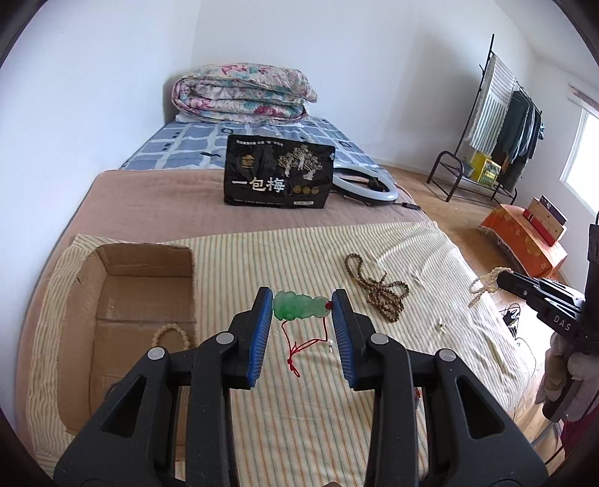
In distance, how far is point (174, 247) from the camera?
0.277 metres

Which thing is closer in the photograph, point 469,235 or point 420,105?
point 469,235

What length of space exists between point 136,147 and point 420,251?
100.3 centimetres

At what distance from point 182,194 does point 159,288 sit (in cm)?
27.0

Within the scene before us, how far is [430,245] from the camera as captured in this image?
51.4 cm

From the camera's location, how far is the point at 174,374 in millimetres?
62

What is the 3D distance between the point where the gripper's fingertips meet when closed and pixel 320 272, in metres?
0.261

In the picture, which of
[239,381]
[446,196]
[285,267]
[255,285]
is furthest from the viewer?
[446,196]

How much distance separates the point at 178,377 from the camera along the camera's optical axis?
0.062 meters

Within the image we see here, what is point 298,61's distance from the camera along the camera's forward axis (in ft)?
4.160

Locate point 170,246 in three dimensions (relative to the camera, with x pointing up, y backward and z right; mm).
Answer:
(-14, -276, -174)

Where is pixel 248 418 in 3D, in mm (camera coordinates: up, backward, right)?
(-203, -194, -58)

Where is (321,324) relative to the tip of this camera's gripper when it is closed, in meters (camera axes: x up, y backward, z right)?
(-0.091, -0.179, 0.031)

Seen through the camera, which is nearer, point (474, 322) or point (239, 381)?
point (239, 381)

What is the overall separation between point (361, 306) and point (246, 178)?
1.081 feet

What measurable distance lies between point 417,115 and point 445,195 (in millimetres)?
776

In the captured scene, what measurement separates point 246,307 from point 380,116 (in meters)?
1.897

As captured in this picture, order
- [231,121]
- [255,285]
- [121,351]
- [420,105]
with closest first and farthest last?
[121,351] < [255,285] < [231,121] < [420,105]

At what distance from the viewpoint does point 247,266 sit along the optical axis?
0.364 m

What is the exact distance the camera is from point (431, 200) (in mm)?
1628

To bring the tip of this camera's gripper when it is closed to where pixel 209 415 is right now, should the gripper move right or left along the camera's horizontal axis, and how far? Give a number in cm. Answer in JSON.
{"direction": "left", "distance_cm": 2.4}

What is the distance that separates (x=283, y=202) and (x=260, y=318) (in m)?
0.426

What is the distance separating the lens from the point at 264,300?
10.8 centimetres

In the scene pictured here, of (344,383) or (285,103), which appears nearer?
(344,383)

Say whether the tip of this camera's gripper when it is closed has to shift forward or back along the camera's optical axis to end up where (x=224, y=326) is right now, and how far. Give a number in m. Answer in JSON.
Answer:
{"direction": "forward", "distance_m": 0.147}

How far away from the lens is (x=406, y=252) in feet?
1.560

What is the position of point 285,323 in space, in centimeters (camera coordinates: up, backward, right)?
(-11.9, -30.1, -2.0)
